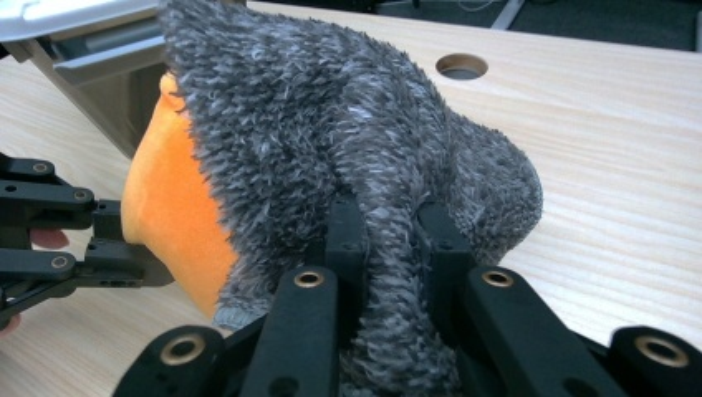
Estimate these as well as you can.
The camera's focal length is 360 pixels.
The grey fabric at <331, 124> has a depth from the camera of 10.1 centimeters.
Point <616, 25> has a depth from the camera of 156.2 centimeters.
Point <222, 177> has a depth from the camera of 9.0 centimeters.
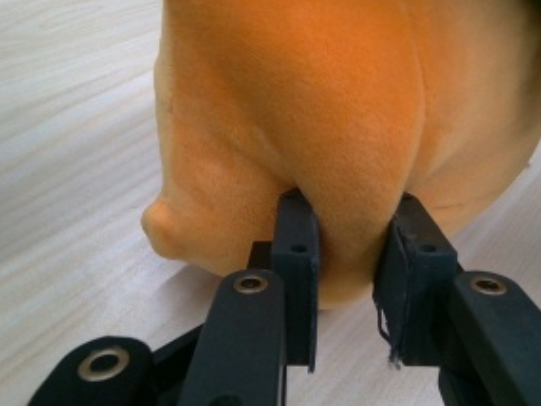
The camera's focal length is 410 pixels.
The orange plush at <344, 116> has a depth from the camera of 7.9 centimeters.
The tabletop at <23, 164> has a depth from the camera of 18.0 centimeters.
Point <186, 226> has a depth from the camera of 11.3 centimeters.
